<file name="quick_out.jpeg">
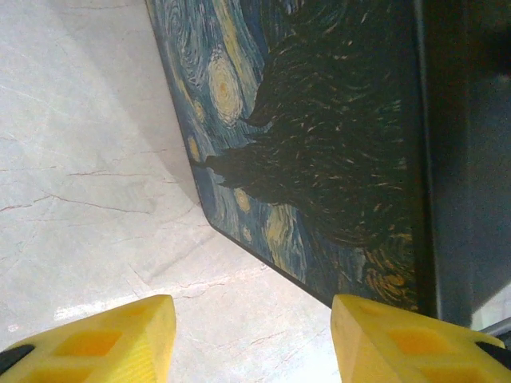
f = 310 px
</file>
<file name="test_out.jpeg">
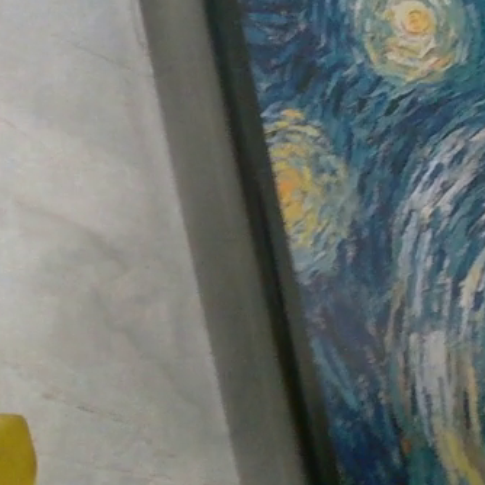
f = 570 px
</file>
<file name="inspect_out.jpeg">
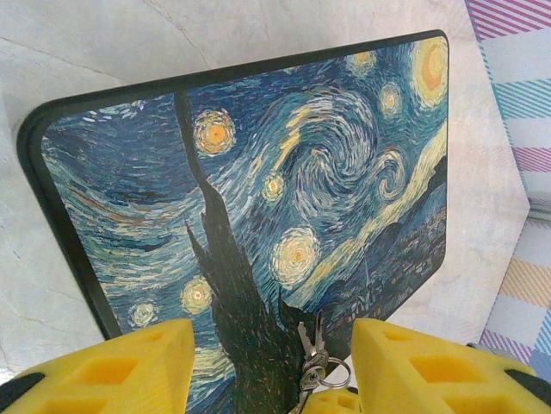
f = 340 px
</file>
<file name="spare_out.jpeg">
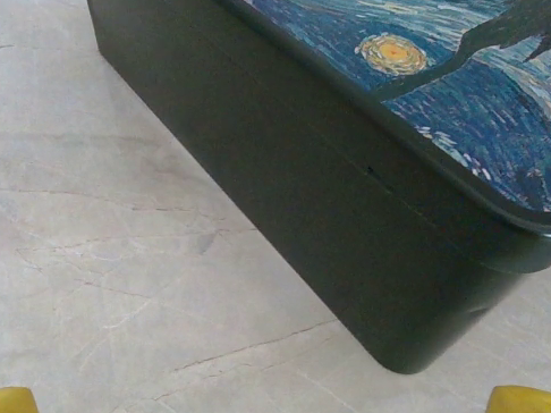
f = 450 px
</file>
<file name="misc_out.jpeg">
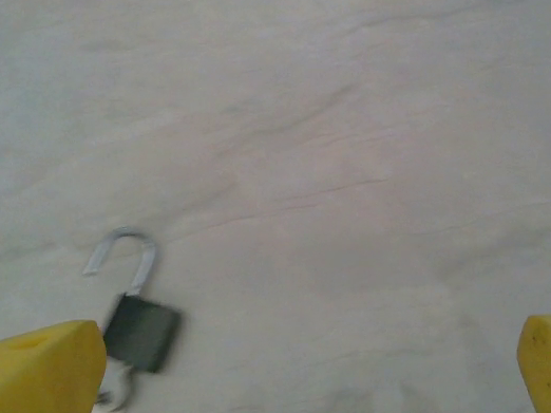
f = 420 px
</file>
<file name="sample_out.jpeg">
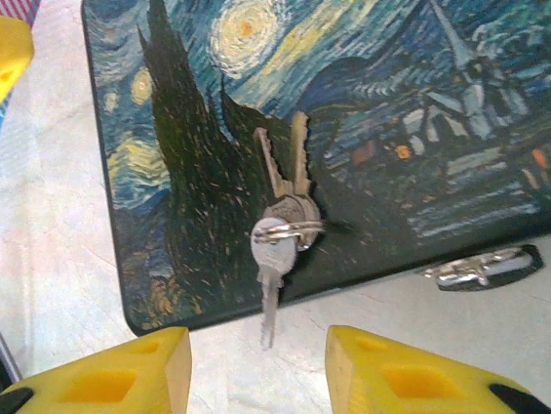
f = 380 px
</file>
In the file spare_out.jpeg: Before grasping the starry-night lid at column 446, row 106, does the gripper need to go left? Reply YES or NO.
NO
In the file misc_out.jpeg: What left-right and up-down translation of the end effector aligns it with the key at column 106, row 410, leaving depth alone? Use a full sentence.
The sideways and vertical offset from the gripper's axis to the key at column 106, row 410 is 8.8 centimetres to the left and 9.6 centimetres down.
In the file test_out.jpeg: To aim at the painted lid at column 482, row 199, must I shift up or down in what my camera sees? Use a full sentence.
Aiming the end effector at the painted lid at column 482, row 199 requires, in the camera image, a move up.
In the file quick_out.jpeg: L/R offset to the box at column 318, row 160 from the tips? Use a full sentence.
The lateral shift required before the jaws line up with the box at column 318, row 160 is 2.0 centimetres to the right.
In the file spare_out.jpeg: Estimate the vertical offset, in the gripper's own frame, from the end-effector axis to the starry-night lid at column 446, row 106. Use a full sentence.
Aligning the fingers with the starry-night lid at column 446, row 106, as seen in the wrist camera, takes a vertical move of 5.6 centimetres up.
